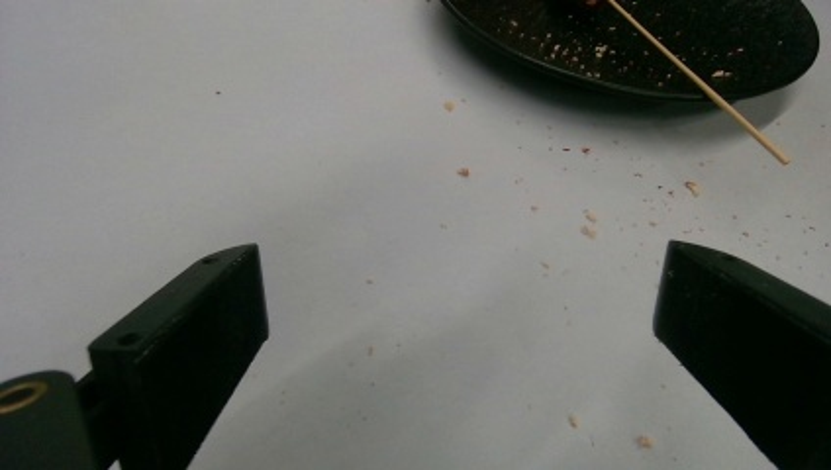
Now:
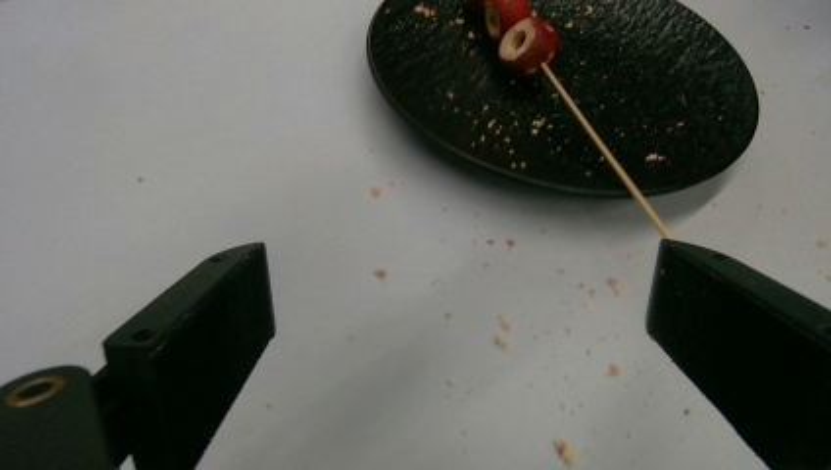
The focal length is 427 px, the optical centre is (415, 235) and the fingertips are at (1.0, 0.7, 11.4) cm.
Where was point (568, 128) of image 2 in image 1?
[630, 54]
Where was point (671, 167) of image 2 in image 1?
[738, 81]
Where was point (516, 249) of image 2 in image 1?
[592, 156]
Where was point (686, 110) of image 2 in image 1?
[744, 39]
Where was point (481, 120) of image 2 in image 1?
[546, 44]
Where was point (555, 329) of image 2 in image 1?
[640, 223]
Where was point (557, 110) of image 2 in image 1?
[616, 40]
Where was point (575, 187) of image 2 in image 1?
[650, 90]
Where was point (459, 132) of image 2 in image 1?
[528, 49]
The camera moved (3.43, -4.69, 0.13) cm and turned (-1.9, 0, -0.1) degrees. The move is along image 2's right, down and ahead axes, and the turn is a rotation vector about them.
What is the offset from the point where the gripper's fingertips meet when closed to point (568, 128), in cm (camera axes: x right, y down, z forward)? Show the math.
In image 1: (630, 54)
Lens distortion: small
With the camera's turn undone = (630, 54) rotated by (1.9, 0, 0.1) degrees = (634, 37)
Shift in y = 37 - 128 = -91 px
Pixels from centre = 37 - 235 = -198 px
Depth = (focal length × move down - pixels from centre × move ahead) / shift = (427 × (-4.69) - (-198) × 0.13) / (-91) = (-2002.63 - (-25.74)) / (-91) = -1976.89 / (-91) = 21.7 cm
Right of the camera = (x - centre x) × depth / focal length = (568 - 415) × 21.7 / 427 = 7.8 cm
Down from the camera = (y - centre y) × depth / focal length = (128 - 235) × 21.7 / 427 = -5.4 cm
From the fingertips = (right, down, depth) - fingertips = (7.8, -5.4, 21.7) - (1.0, 0.7, 11.4) = (6.8, -6.1, 10.3) cm
Between the fingers? no
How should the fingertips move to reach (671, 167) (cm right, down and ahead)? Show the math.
In image 1: (738, 81)
Lens distortion: small
With the camera's turn undone = (738, 81) rotated by (1.9, 0, 0.1) degrees = (742, 65)
Shift in y = 65 - 167 = -102 px
Pixels from centre = 65 - 235 = -170 px
Depth = (focal length × move down - pixels from centre × move ahead) / shift = (427 × (-4.69) - (-170) × 0.13) / (-102) = (-2002.63 - (-22.1)) / (-102) = -1980.53 / (-102) = 19.4 cm
Right of the camera = (x - centre x) × depth / focal length = (671 - 415) × 19.4 / 427 = 11.6 cm
Down from the camera = (y - centre y) × depth / focal length = (167 - 235) × 19.4 / 427 = -3.1 cm
From the fingertips = (right, down, depth) - fingertips = (11.6, -3.1, 19.4) - (1.0, 0.7, 11.4) = (10.6, -3.8, 8.0) cm
Between the fingers? no
